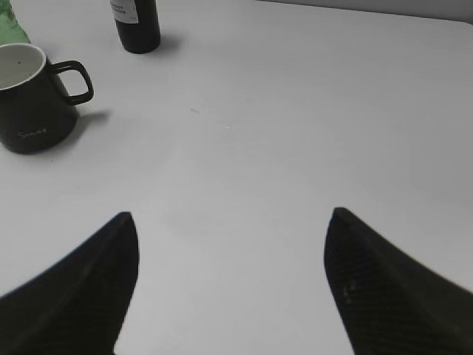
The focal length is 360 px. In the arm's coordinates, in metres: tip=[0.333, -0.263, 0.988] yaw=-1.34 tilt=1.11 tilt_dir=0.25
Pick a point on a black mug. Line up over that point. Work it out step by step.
Black mug: pixel (33, 100)
Going straight down, the gripper lands: below the image
Error right in the image: about -0.199 m
Error up in the image: about 0.224 m
Image right, in the arm's axes = (cos(yaw), sin(yaw)) = (cos(-1.34), sin(-1.34)) = (0.229, -0.973)
Image up, in the arm's axes = (-sin(yaw), cos(yaw)) = (0.973, 0.229)
Move = error right * image right + error up * image up = -0.199 * (0.229, -0.973) + 0.224 * (0.973, 0.229) = (0.172, 0.245) m
Target = tip + move = (0.333, -0.263) + (0.172, 0.245) = (0.505, -0.018) m
Length of the move = sqrt(0.172^2 + 0.245^2) = 0.299 m
Lined up to begin with (within 0.02 m)? 0.299 >= 0.02, so no
